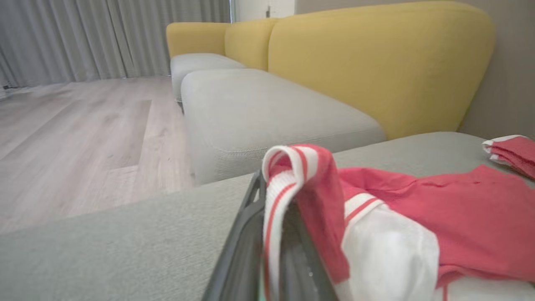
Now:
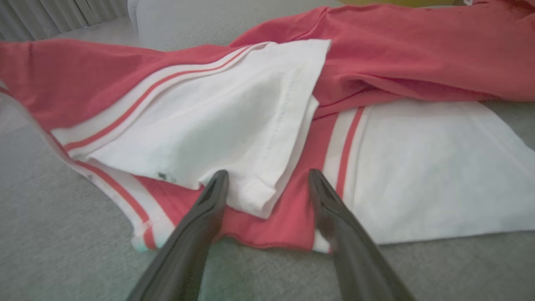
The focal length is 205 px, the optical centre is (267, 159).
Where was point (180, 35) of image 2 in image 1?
[237, 129]
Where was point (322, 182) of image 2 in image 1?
out of view
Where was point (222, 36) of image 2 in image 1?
[274, 138]
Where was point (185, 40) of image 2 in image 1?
[243, 136]
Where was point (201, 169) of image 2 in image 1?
out of view
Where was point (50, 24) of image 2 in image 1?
[93, 69]
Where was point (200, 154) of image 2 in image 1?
out of view
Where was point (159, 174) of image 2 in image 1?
out of view
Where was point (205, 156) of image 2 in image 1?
out of view
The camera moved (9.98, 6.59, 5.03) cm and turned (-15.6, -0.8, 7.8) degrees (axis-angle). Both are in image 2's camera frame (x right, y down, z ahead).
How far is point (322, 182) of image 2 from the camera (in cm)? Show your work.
In image 1: out of view, so can't triangulate
Estimated depth: about 9.1 cm
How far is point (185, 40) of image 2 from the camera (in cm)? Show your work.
In image 1: (243, 136)
Lens distortion: small
Corrected for the turn = (243, 136) rotated by (15.6, 0.8, -7.8) degrees = (237, 80)
Shift in x = 237 - 185 = 52 px
Pixels from centre = 237 - 267 = -30 px
Depth = (focal length * move right - pixels from centre * move ahead) / shift = (205 * 9.98 - (-30) * 5.03) / 52 = (2045.9 - (-150.9)) / 52 = 2196.8 / 52 = 42.2 cm
